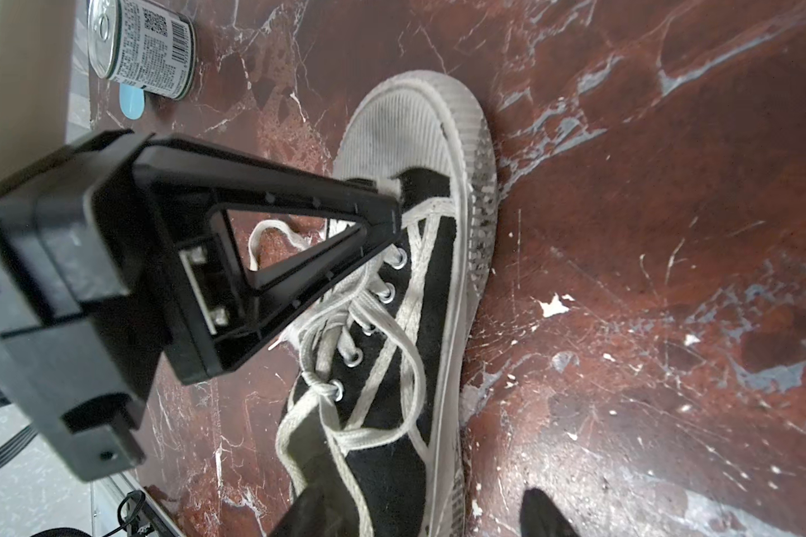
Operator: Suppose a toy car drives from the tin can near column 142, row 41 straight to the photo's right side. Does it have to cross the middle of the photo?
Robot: Yes
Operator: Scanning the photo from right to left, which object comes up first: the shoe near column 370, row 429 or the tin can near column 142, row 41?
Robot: The shoe
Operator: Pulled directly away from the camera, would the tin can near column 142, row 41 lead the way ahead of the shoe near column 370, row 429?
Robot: Yes
